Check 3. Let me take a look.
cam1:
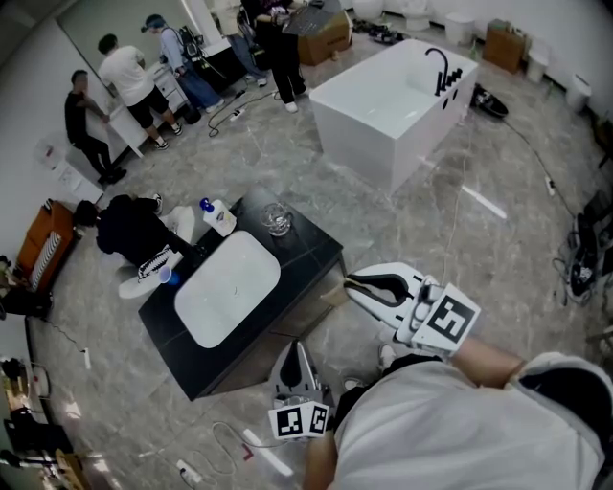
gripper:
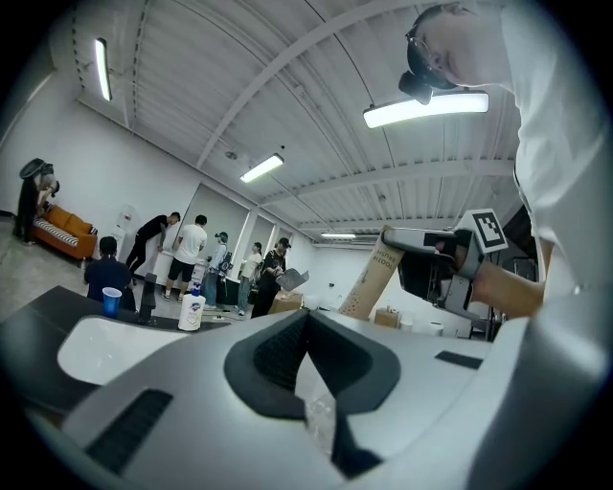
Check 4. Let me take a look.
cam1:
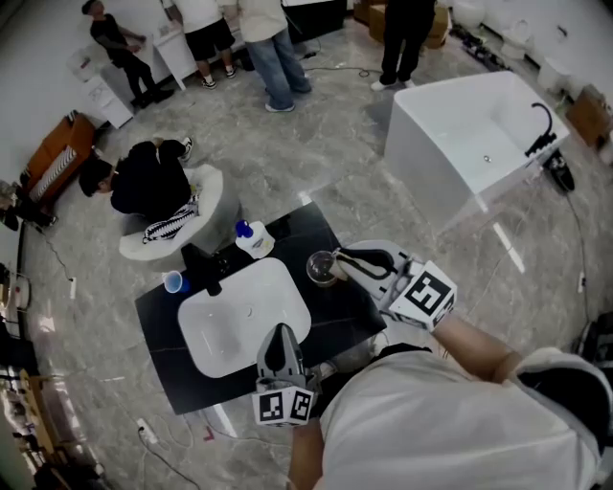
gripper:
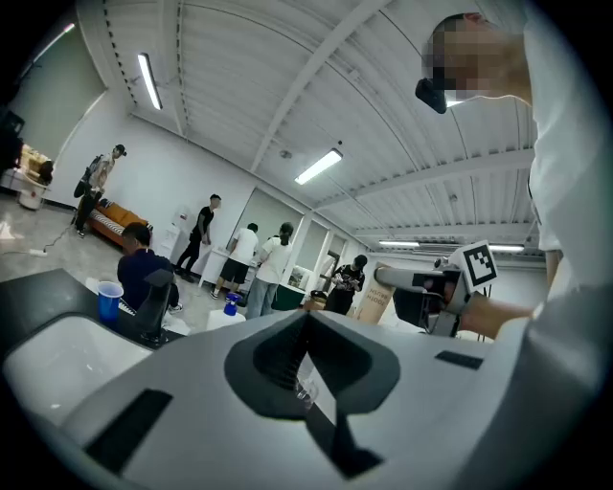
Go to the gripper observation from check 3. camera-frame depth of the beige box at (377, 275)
I'd say 0.19 meters.
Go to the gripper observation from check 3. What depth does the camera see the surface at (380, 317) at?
The depth is 3.34 meters.
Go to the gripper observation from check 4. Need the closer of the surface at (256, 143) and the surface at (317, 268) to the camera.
The surface at (256, 143) is nearer.
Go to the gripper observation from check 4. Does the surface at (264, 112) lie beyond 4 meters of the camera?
no
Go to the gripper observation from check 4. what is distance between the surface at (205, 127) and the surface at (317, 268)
approx 4.56 meters
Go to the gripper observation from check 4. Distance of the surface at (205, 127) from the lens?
Somewhere near 2.15 meters.
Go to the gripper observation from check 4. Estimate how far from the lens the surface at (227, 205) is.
Approximately 3.02 meters.
